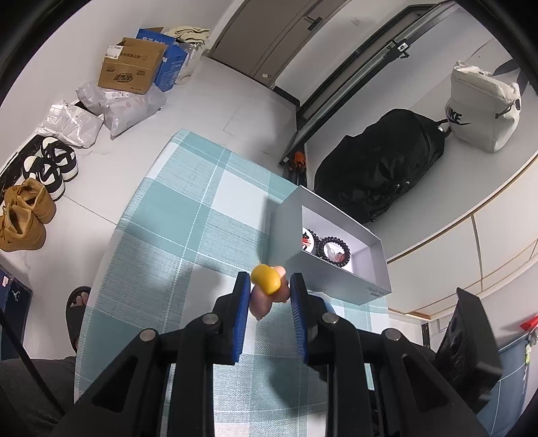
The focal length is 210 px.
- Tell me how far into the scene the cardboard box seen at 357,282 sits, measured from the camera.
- 23.3 centimeters
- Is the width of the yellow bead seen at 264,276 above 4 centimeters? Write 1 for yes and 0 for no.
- 0
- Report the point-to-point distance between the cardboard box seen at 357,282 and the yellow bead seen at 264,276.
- 16.6 centimeters
